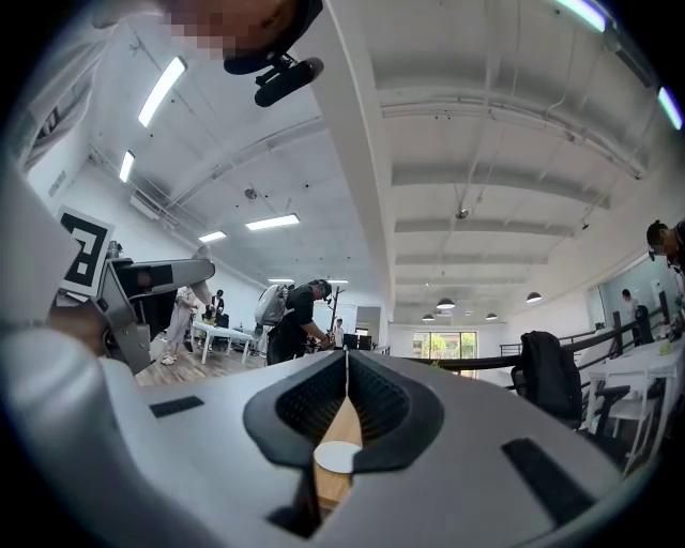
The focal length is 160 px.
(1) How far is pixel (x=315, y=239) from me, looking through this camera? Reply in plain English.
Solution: Its depth is about 4.71 m.
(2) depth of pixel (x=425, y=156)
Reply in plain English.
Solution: It's 2.03 m away.
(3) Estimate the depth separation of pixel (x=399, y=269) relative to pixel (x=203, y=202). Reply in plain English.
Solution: Pixel (x=399, y=269) is 2.11 m farther back.
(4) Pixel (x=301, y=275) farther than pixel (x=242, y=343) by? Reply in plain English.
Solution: About 2.28 m.
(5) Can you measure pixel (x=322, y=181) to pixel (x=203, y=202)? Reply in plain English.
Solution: 3.46 m
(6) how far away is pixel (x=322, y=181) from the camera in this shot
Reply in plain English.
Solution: Pixel (x=322, y=181) sits about 2.80 m away.
